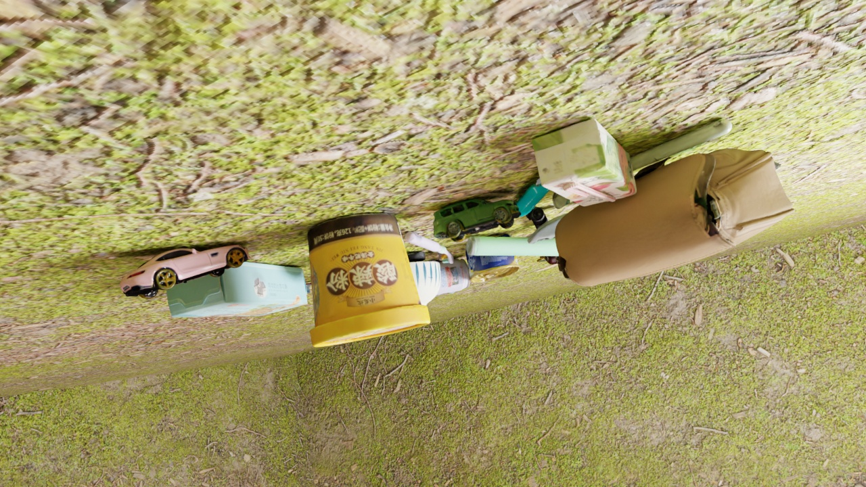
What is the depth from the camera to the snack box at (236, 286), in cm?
73.7
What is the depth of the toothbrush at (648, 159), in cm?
58.7
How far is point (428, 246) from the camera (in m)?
0.80
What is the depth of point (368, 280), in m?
0.57
